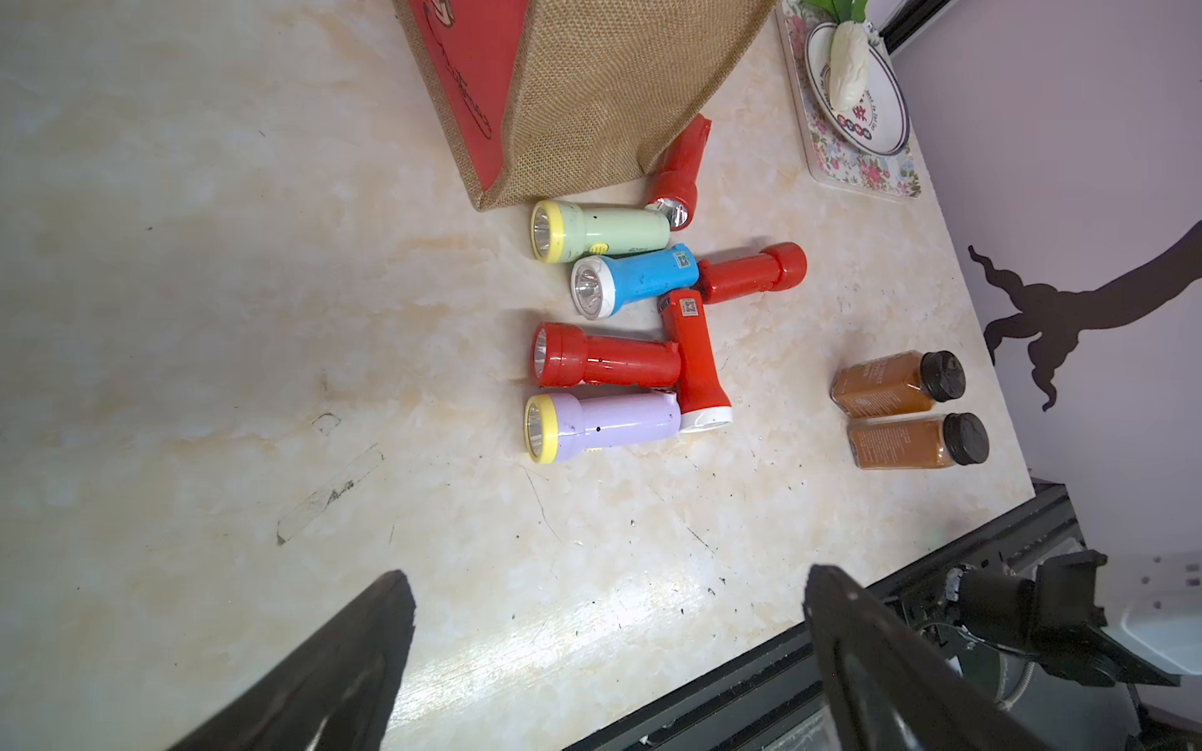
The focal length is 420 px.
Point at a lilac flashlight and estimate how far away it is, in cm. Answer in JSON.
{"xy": [570, 426], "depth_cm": 28.5}
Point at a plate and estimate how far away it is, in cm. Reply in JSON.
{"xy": [874, 129], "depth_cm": 59.6}
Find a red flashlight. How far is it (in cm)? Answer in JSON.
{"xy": [774, 270], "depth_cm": 41.3}
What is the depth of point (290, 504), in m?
0.251
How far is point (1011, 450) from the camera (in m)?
0.585
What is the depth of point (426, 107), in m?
0.340
